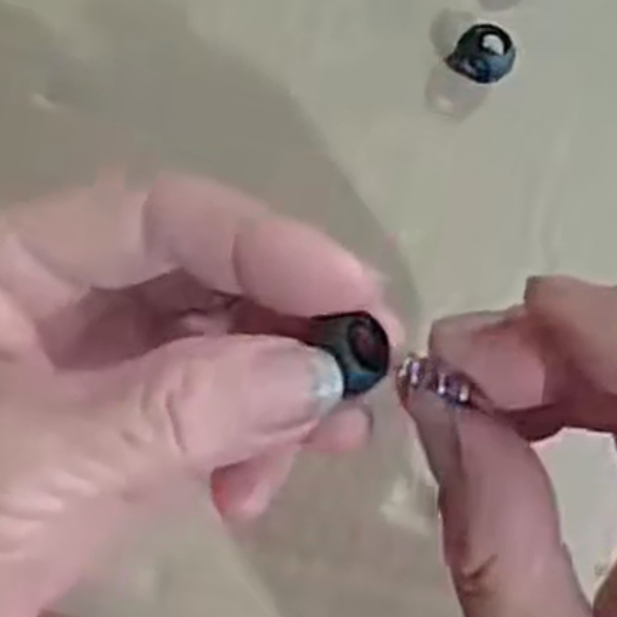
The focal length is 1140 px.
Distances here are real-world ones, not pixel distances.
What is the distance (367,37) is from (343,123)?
25 mm

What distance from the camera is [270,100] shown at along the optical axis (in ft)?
1.03

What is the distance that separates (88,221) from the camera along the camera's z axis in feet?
0.66

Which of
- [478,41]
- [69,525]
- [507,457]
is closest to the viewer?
[507,457]

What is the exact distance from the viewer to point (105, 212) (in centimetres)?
20.2

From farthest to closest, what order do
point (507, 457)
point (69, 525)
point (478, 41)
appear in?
point (478, 41) > point (69, 525) > point (507, 457)

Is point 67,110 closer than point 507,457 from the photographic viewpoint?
No

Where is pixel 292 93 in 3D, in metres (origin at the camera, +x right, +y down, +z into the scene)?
(-0.004, -0.060, 0.314)

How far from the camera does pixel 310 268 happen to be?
0.20 meters

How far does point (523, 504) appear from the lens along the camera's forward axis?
18.8 cm

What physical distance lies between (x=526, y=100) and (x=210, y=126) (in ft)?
0.29

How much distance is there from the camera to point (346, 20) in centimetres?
31.4

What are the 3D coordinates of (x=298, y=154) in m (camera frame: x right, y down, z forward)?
(-0.003, -0.043, 0.315)

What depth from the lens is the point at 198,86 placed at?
1.023 ft

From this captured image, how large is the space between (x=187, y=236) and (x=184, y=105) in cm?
12.1

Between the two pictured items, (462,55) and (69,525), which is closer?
(69,525)

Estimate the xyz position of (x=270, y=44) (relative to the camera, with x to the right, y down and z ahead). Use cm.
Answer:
(-1.1, -7.3, 31.3)

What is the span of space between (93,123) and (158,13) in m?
0.04

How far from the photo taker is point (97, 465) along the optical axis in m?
0.19

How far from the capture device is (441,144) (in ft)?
1.02

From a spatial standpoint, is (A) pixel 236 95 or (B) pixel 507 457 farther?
(A) pixel 236 95

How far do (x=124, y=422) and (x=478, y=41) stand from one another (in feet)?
0.54
